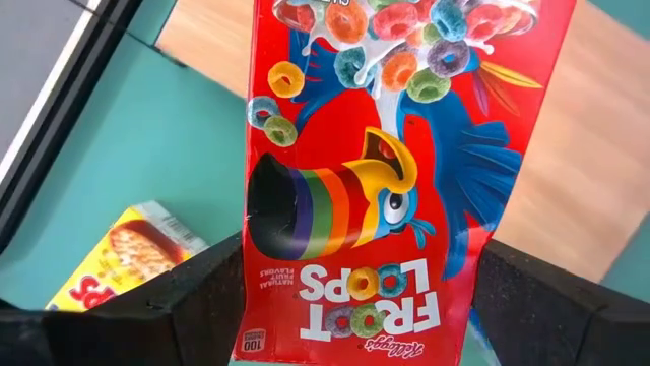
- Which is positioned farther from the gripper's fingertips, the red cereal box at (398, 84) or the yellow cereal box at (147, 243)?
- The yellow cereal box
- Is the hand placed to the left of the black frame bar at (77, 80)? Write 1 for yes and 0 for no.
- 0
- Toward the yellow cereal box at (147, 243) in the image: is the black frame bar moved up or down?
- Down
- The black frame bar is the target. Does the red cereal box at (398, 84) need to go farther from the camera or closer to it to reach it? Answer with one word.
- Farther
